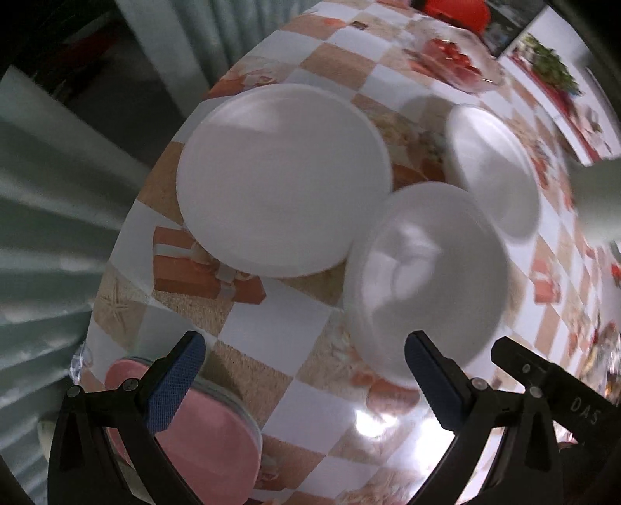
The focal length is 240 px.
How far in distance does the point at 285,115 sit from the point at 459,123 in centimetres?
18.0

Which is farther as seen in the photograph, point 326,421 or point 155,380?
point 326,421

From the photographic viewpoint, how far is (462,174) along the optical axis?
16.3 cm

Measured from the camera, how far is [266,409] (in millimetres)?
177

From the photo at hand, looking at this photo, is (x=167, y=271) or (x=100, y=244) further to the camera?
(x=100, y=244)

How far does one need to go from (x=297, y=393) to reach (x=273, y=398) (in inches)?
0.86

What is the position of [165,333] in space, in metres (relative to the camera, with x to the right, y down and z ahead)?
(-0.121, 0.060, 0.174)

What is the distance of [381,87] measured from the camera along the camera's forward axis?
19.0 centimetres

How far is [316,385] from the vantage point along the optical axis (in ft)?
0.588

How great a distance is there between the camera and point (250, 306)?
179mm

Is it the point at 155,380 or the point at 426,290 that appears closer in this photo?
the point at 155,380

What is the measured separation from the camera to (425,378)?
0.260 ft

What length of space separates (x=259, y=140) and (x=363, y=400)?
9.36 inches

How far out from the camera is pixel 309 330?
181 millimetres

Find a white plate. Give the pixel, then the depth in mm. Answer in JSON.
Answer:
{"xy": [283, 179], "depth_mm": 179}

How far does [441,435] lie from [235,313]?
251mm

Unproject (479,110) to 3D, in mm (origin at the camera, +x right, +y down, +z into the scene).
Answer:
(197, -172, 171)

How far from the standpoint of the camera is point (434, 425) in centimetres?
17.9
